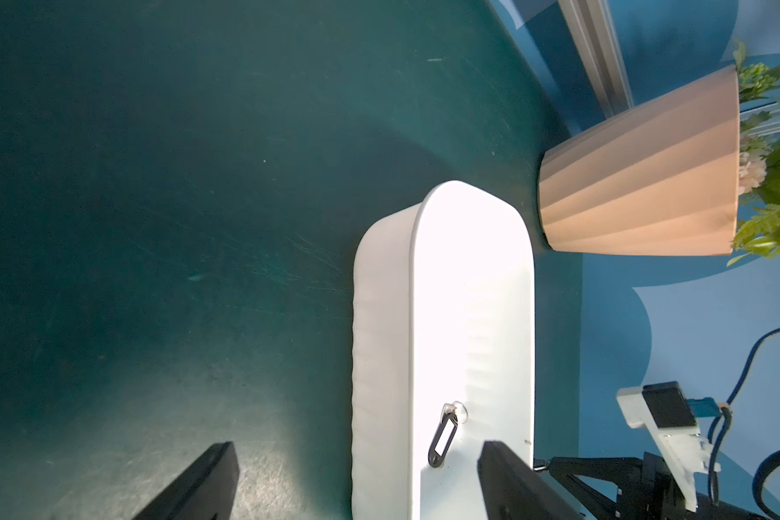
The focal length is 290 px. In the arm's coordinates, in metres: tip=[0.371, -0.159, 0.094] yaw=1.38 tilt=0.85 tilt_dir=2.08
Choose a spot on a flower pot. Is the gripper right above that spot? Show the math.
Flower pot: pixel (639, 181)
Spot straight below the gripper: (259, 379)
Error right in the image ≈ 0.377 m
Error up in the image ≈ 0.153 m
Image right, in the arm's axes = (cos(yaw), sin(yaw)) = (cos(1.38), sin(1.38)) = (0.190, 0.982)
Image up, in the arm's axes = (-sin(yaw), cos(yaw)) = (-0.982, 0.190)
Move = error right × image right + error up × image up = 0.377 × (0.190, 0.982) + 0.153 × (-0.982, 0.190) = (-0.079, 0.399) m
New position = tip + move = (0.371, -0.159) + (-0.079, 0.399) = (0.292, 0.240) m
Distance to move = √((-0.079)² + 0.399²) = 0.407 m
Lined up (within 0.02 m)? 0.407 ≥ 0.02, so no
